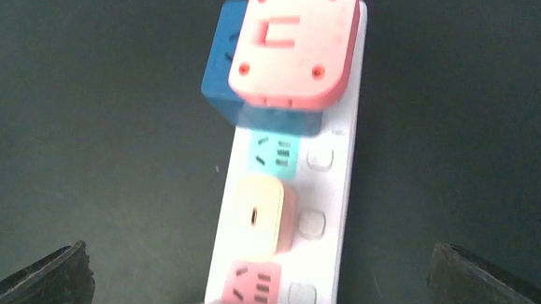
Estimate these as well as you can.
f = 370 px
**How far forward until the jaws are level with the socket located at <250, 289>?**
around 8.7 cm

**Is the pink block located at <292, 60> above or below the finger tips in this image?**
above

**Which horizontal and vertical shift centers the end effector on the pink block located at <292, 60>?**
1.5 cm to the right; 3.0 cm up

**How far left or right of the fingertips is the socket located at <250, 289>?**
0.4 cm to the left

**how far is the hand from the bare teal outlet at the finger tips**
around 14.7 cm

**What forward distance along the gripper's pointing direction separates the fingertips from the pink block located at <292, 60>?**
around 9.3 cm

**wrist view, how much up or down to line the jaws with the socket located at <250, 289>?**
10.8 cm down

